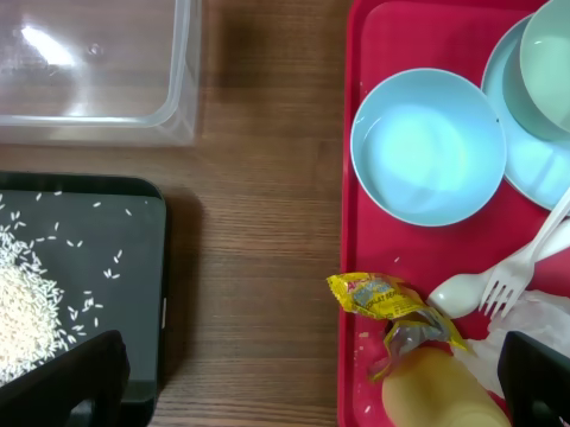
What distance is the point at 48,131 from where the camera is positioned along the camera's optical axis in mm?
263

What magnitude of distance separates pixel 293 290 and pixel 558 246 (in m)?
0.229

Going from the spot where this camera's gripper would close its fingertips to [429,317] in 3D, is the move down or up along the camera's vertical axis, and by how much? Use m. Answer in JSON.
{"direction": "down", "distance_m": 0.040}

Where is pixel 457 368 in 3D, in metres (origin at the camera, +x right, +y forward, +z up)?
(0.126, 0.270, -0.113)

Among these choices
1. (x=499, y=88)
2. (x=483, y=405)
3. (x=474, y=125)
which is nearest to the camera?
(x=483, y=405)

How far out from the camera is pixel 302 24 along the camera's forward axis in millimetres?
335

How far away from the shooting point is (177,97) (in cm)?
23.1

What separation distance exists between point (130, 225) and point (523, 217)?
0.332 m

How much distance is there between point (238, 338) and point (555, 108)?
1.112 feet

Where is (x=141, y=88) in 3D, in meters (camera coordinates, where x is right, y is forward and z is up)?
(-0.119, 0.332, 0.105)

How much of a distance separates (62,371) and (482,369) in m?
0.279

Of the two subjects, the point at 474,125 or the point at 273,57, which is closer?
the point at 474,125

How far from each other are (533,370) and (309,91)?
29.1 centimetres

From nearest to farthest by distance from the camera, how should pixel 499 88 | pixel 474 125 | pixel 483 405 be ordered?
pixel 483 405
pixel 474 125
pixel 499 88

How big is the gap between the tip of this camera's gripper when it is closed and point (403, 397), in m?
0.218

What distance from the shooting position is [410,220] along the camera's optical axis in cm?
28.1

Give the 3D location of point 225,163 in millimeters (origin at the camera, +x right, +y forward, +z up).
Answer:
(-49, 328, 42)

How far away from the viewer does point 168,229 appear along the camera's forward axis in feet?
1.037

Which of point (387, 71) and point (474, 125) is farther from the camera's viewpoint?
point (387, 71)

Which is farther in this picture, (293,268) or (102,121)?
(293,268)

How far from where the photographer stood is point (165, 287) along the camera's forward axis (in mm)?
315

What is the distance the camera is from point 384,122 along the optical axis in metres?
0.321

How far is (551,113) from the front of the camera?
32.0 cm

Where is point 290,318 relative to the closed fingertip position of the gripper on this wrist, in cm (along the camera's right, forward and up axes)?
(-0.2, 22.4, -5.3)

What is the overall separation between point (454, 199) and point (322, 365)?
17.5 cm

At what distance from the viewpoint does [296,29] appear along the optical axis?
33.5 cm

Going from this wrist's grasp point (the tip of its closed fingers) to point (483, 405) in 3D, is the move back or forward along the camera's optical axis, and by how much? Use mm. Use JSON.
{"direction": "forward", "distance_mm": 136}
